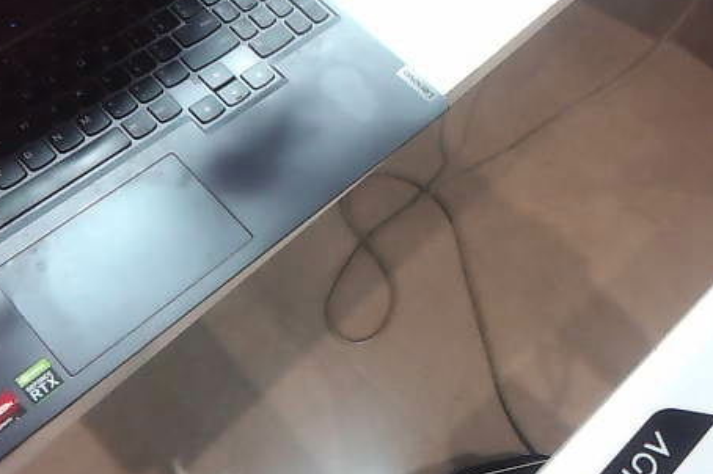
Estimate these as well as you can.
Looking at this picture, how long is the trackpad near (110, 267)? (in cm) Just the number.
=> 11.7
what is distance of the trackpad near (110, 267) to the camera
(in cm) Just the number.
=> 38.8
